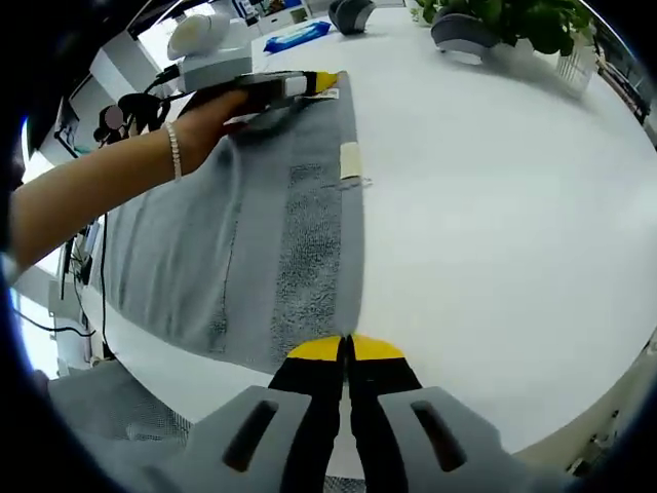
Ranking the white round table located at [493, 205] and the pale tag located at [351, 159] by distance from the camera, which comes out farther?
pale tag
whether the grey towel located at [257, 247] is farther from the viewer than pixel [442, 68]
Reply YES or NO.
NO
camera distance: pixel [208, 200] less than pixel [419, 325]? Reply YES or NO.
NO
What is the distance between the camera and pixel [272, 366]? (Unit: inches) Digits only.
4.9
